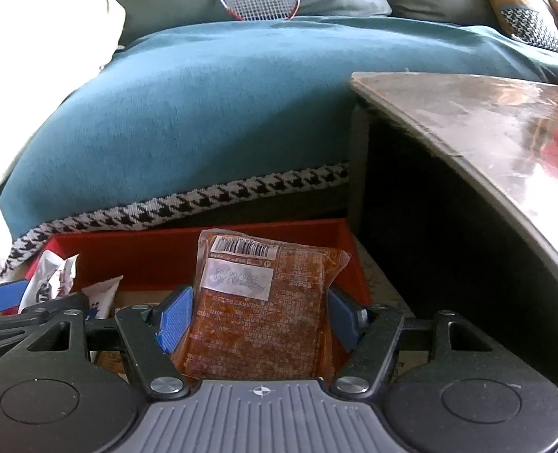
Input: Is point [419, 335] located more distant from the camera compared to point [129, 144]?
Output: no
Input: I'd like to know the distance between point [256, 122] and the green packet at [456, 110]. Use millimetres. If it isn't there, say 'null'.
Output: null
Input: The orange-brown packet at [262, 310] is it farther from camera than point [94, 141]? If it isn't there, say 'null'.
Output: no
